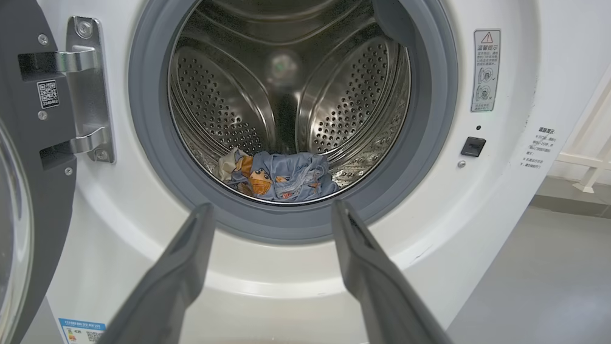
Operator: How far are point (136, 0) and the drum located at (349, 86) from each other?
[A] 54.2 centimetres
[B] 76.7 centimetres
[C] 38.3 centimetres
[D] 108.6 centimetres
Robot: C
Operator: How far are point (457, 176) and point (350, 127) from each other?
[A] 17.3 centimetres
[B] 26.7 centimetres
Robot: B
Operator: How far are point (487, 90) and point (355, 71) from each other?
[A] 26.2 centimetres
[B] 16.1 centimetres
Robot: A
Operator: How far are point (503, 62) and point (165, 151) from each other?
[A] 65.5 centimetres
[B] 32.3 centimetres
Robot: B
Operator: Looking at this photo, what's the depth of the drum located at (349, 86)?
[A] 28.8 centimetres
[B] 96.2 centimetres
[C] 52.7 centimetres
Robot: C
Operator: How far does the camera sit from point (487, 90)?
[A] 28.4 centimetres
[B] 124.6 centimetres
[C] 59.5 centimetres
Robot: A
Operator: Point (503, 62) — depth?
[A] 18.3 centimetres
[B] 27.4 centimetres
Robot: B
